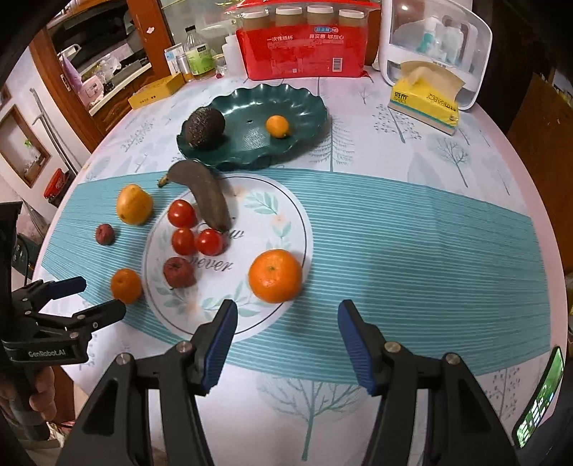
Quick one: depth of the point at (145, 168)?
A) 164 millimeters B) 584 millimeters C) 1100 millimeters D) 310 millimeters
D) 310 millimeters
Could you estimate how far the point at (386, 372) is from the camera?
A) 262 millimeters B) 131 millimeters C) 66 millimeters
C) 66 millimeters
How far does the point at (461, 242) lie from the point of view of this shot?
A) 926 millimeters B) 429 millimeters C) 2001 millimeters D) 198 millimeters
D) 198 millimeters
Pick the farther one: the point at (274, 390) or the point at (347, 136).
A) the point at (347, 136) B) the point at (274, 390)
A) the point at (347, 136)
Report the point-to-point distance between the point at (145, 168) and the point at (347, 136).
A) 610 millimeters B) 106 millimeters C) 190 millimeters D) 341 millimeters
D) 341 millimeters
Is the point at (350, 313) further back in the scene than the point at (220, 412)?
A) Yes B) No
B) No
